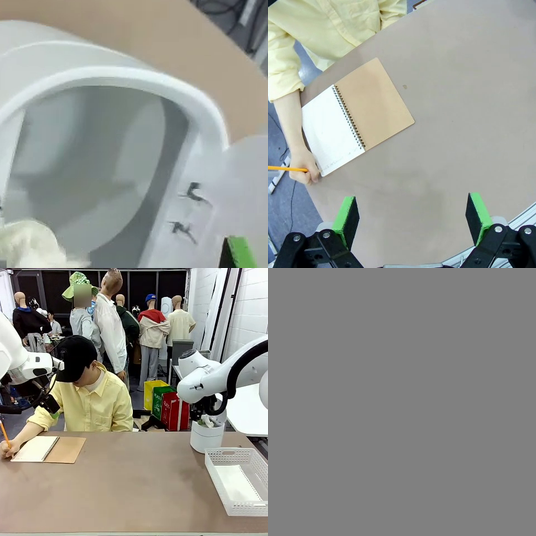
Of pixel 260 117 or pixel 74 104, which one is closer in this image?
pixel 74 104

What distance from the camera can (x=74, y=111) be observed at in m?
0.282

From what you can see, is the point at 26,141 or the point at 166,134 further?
the point at 26,141

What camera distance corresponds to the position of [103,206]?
0.871 feet

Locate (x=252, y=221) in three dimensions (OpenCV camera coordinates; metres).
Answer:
(0.050, 0.036, 0.160)

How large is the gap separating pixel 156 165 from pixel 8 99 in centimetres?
12.8

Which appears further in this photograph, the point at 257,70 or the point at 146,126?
the point at 257,70

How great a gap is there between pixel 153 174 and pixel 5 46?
119mm

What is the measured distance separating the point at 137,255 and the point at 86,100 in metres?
0.116

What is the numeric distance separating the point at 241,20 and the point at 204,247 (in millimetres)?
1486

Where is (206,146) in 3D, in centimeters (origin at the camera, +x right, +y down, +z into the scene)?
(3.6, 0.6, 19.2)

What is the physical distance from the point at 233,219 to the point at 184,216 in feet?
0.121

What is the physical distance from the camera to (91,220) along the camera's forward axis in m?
0.260

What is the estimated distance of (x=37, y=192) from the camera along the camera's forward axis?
29.7 cm

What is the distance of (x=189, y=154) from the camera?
7.80 inches

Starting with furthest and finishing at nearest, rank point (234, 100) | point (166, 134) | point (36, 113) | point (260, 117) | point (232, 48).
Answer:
point (260, 117) > point (234, 100) > point (232, 48) > point (36, 113) > point (166, 134)

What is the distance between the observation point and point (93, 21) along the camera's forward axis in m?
0.278

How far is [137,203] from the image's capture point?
0.813 feet

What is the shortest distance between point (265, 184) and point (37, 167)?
0.602 ft

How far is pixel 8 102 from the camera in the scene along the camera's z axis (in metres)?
0.127

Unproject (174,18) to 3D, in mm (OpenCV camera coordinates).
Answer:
(33, -93, 312)

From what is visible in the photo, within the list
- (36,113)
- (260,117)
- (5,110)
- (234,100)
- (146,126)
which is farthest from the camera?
(260,117)

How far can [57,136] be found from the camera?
287 mm
